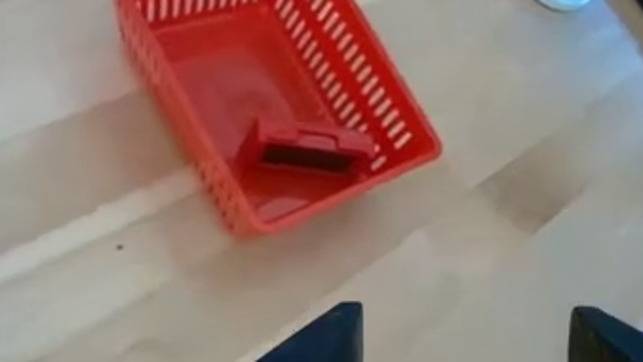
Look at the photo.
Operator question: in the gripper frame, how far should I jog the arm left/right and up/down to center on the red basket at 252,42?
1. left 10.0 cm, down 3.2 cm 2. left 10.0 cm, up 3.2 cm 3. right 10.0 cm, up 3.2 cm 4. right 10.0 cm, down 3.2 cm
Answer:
2
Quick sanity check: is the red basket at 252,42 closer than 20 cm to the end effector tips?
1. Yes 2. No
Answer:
2
